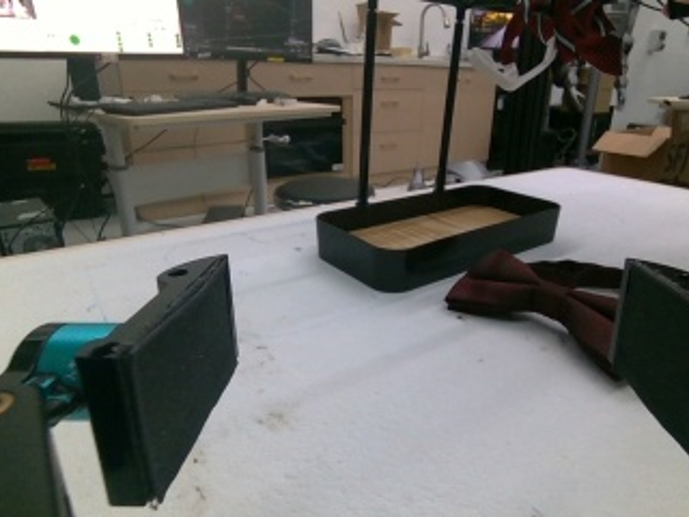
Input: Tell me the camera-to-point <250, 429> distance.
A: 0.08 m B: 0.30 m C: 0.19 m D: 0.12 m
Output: C
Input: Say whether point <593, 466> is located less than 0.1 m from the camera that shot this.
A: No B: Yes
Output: A
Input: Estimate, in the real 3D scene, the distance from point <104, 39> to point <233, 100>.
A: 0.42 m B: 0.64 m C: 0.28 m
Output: A
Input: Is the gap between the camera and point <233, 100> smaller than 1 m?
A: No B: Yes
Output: A
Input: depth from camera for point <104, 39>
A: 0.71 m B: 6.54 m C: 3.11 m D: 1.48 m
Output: D
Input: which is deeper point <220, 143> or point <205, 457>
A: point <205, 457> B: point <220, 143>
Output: B
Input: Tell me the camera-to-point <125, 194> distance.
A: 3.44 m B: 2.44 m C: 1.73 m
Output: C
